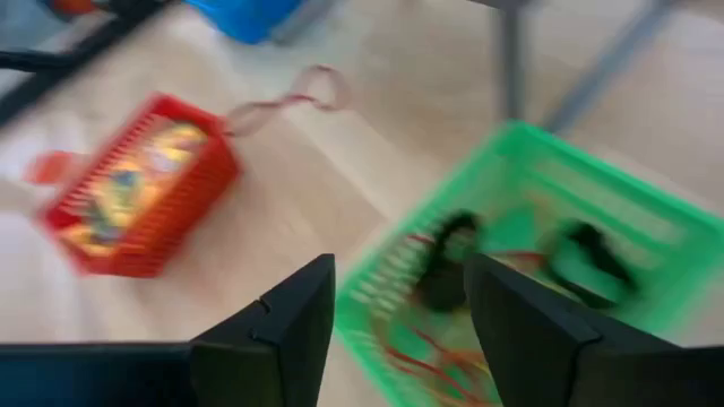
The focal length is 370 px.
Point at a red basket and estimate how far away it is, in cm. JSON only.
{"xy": [152, 239], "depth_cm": 29.2}
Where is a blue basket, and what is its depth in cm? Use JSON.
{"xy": [244, 18], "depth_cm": 42.2}
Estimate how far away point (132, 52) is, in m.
0.53
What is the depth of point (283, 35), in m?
0.43
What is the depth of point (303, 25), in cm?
42.4
